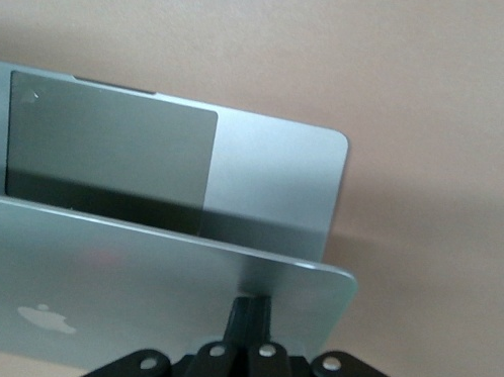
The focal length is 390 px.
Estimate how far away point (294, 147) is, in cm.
24.7
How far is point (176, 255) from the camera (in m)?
0.15
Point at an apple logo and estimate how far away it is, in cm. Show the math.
Location: (39, 316)
Edge pixels: (23, 306), (75, 332)
Apparent size = √((75 − 23)² + (332 − 306)²) = 58 px
Physical size ≈ 2.8 cm
Distance from the camera = focal length × physical size ÷ apparent size = 390 × 2.8 ÷ 58 = 18.8 cm
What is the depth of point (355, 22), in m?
0.24
